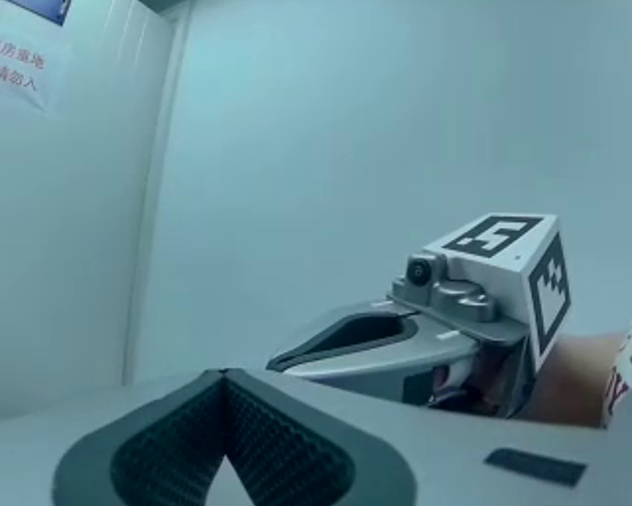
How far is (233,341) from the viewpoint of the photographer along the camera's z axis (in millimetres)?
926

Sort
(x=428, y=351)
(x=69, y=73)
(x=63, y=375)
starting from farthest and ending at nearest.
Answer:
(x=63, y=375) > (x=69, y=73) > (x=428, y=351)

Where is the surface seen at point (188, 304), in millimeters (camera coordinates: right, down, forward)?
(-438, 188, 970)

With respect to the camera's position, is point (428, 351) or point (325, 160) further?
point (325, 160)

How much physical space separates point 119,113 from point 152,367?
0.999 meters

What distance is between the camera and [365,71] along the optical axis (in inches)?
32.37

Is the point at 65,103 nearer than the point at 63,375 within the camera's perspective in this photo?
Yes

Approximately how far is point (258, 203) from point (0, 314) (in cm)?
88.0

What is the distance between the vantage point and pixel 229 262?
0.932m

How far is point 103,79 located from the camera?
2.477ft

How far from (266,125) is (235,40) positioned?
403 mm

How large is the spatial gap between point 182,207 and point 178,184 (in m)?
0.095

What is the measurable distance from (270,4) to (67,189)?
99.7 cm

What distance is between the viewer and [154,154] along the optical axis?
1.009 m

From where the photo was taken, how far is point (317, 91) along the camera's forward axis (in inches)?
33.79

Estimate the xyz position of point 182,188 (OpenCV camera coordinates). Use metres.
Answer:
(-0.476, -0.237, 0.982)

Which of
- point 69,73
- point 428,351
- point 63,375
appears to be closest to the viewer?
point 428,351

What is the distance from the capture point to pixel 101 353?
91.0 cm

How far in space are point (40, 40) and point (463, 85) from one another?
126.8 cm

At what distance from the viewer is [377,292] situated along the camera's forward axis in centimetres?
82.2

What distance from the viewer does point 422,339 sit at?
180mm

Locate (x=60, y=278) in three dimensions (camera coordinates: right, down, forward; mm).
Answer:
(-813, 103, 729)
